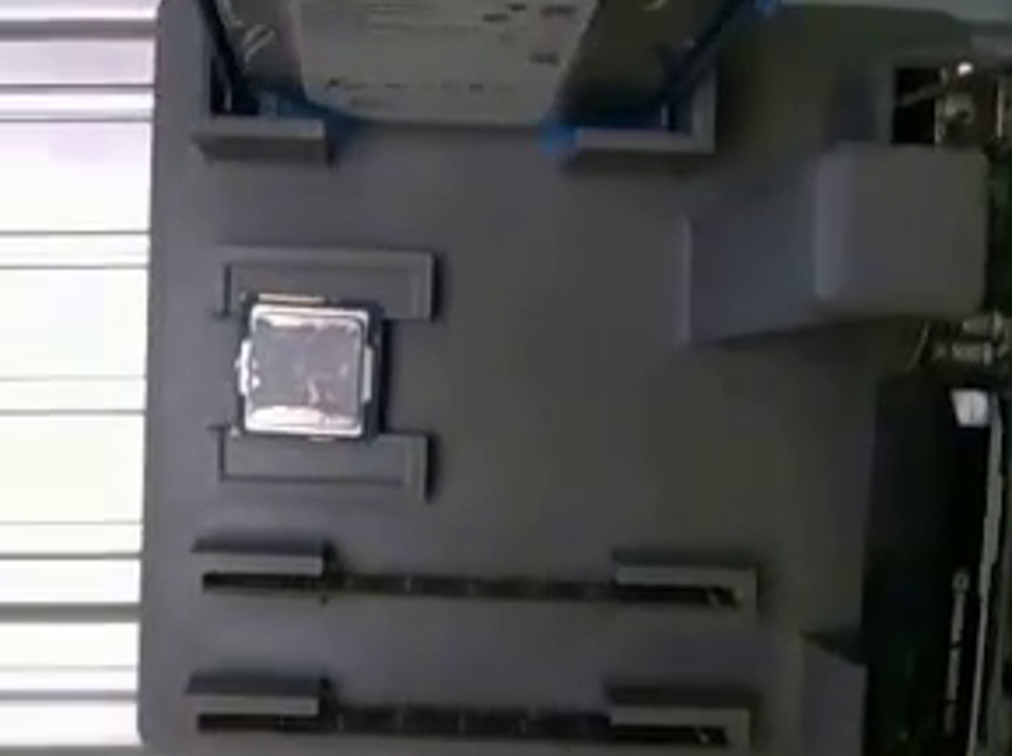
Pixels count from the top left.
Prompt: Width of the processor chip at pixel (302, 355) please.
[1] 6 cm
[2] 2 cm
[3] 1 cm
[4] 3 cm
Response: [4] 3 cm

